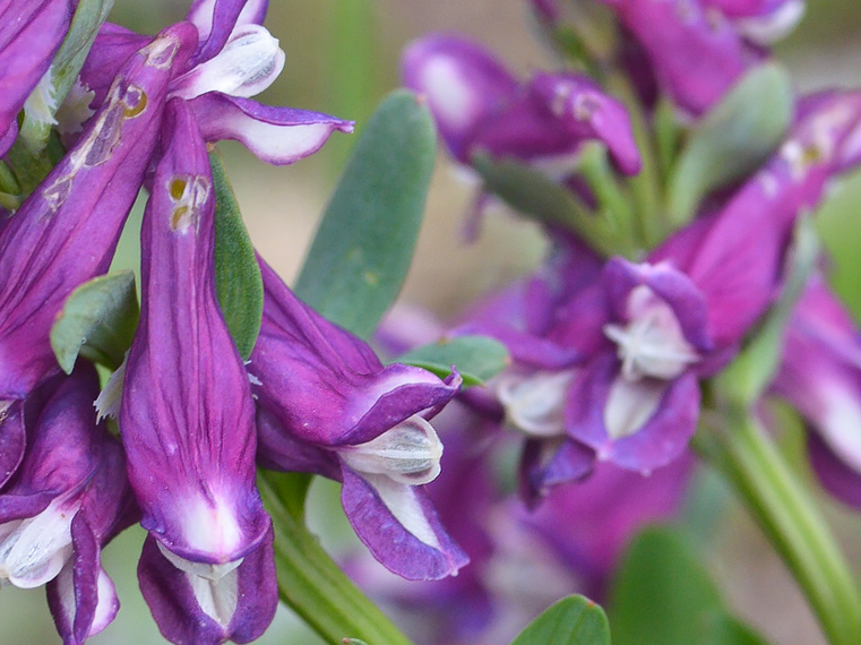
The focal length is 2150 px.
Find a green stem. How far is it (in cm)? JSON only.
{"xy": [794, 538], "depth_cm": 10.1}
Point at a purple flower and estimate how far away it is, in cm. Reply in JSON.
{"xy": [194, 420], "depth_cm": 7.8}
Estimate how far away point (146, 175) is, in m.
0.08
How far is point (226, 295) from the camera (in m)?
0.08
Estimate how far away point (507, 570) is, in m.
0.13
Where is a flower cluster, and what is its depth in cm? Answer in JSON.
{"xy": [44, 223], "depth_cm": 7.9}
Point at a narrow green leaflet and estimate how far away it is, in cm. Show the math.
Location: (372, 217)
Endpoints: (335, 323), (414, 95)
Size in pixels = √((414 − 335)² + (323 − 95)²) = 241 px
Real size ≈ 1.1 cm
Distance from the camera = focal length × real size / size in pixels = 2150 × 1.1 / 241 = 9.8 cm
